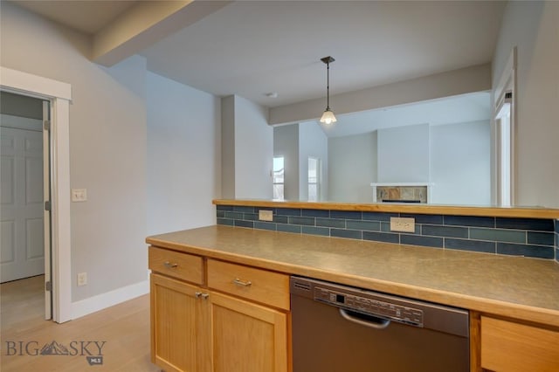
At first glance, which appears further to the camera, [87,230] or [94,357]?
[87,230]

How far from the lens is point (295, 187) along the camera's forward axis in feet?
21.6

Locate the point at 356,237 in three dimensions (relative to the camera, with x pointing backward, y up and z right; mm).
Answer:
(-1530, -287, 434)

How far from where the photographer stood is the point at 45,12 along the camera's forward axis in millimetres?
2195

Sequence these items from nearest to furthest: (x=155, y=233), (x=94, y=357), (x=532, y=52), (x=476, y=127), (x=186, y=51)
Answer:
(x=532, y=52)
(x=94, y=357)
(x=186, y=51)
(x=155, y=233)
(x=476, y=127)

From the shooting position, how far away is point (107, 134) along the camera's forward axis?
2.69m

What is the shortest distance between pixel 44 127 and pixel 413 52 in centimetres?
371

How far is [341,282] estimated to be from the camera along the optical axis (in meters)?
0.96

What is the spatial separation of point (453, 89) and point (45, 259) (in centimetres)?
482

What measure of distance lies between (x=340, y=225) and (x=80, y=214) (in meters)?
2.36

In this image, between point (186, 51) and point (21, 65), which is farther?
point (186, 51)

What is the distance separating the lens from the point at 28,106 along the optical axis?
3.43m

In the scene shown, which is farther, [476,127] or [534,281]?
[476,127]

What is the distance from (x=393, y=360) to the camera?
0.88 m

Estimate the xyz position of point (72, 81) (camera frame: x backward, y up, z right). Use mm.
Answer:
(-2430, 930, -1849)

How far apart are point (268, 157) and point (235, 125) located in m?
0.97

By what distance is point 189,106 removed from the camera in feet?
12.8

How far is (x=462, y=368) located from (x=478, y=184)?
6423 mm

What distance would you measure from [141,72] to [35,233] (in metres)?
2.62

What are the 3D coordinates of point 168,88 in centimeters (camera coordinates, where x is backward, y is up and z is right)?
(-362, 129, -148)

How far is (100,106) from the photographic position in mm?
2627

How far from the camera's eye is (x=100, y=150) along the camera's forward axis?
2637mm

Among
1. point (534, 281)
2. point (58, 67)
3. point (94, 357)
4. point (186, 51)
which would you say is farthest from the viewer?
point (186, 51)
